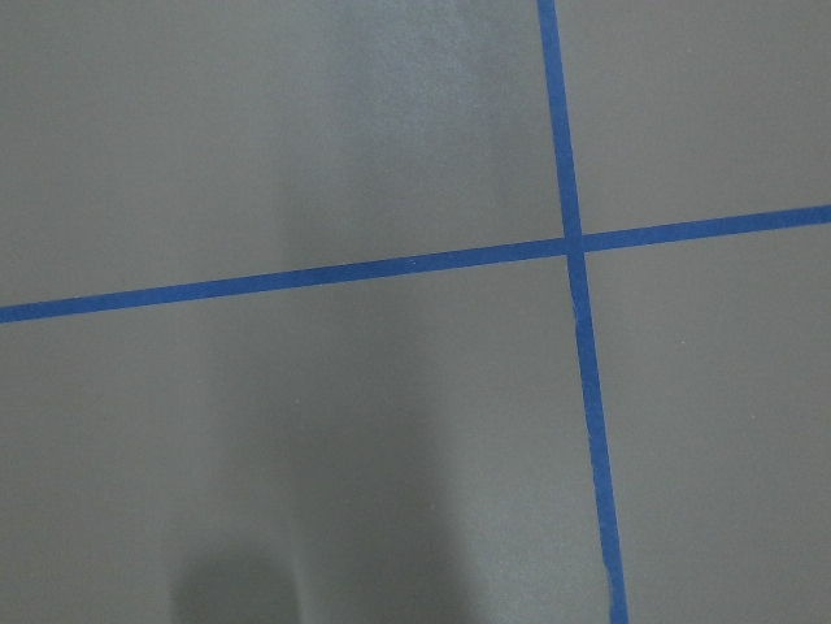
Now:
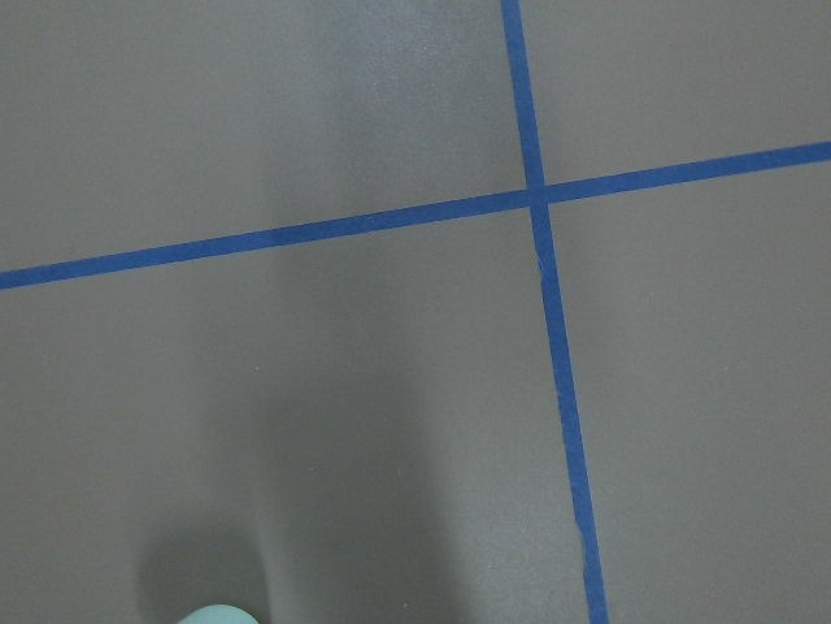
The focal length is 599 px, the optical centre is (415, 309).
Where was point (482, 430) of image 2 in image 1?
[514, 469]
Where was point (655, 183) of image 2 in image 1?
[689, 236]
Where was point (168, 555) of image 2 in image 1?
[206, 578]
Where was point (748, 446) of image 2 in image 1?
[773, 494]
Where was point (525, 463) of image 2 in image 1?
[555, 502]
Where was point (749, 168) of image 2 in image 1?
[781, 225]
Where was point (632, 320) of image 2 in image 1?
[664, 367]
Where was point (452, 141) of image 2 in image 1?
[494, 188]
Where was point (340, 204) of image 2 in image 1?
[384, 245]
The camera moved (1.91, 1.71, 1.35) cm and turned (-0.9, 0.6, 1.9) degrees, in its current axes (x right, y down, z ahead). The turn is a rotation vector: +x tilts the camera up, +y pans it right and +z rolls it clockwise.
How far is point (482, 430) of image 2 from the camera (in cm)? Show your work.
Same point in image 1: (514, 469)
Lens distortion: small
Without the rotation = (514, 469) rotated by (0.9, -0.6, -1.9) degrees = (512, 455)
Shift in x = 512 - 482 = 30 px
Pixels from centre = 512 - 415 = 97 px
Depth = (focal length · move right - pixels from centre · move ahead) / shift = (599 · 1.91 - 97 · 1.35) / 30 = (1144.09 - 130.95) / 30 = 1013.14 / 30 = 33.8 cm
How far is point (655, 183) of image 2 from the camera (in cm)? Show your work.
Same point in image 1: (689, 236)
Lens distortion: small
Without the rotation = (689, 236) rotated by (0.9, -0.6, -1.9) degrees = (679, 218)
Shift in y = 218 - 183 = 35 px
Pixels from centre = 218 - 309 = -91 px
Depth = (focal length · move down - pixels from centre · move ahead) / shift = (599 · 1.71 - (-91) · 1.35) / 35 = (1024.29 - (-122.85)) / 35 = 1147.14 / 35 = 32.8 cm
